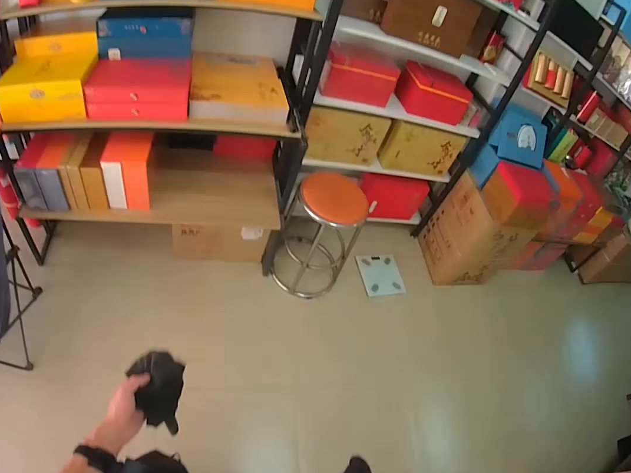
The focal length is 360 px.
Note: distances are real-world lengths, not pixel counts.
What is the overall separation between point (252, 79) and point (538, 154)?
1.493m

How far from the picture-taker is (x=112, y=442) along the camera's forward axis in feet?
1.333

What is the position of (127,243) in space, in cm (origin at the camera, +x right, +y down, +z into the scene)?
(-82.8, 2.7, 145.0)

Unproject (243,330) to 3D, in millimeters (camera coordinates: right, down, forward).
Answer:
(-295, 397, 1464)

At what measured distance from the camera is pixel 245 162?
156.8cm

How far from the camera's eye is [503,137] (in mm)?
1581

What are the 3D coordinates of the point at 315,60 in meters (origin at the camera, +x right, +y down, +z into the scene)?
(0.027, -0.649, 1.234)

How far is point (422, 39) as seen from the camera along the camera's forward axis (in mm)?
1225

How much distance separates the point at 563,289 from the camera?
1.902 m

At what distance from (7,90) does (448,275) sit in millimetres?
2253

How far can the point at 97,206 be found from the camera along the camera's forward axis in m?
1.232

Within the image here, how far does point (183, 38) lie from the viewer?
1072 millimetres

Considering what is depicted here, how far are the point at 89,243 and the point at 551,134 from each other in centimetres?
245.7

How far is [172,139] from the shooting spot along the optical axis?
4.760 feet

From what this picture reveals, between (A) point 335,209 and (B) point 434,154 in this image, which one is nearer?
(A) point 335,209

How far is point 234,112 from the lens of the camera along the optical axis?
1.184 metres

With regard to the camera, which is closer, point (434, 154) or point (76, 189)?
point (76, 189)

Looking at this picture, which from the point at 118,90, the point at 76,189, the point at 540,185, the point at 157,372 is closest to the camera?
the point at 157,372

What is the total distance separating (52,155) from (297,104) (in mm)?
977

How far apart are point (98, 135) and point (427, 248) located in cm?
178.1

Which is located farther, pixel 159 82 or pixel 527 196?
pixel 527 196

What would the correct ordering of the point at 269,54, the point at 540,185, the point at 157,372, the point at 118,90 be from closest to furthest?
the point at 157,372 < the point at 118,90 < the point at 269,54 < the point at 540,185

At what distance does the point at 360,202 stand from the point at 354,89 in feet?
1.506
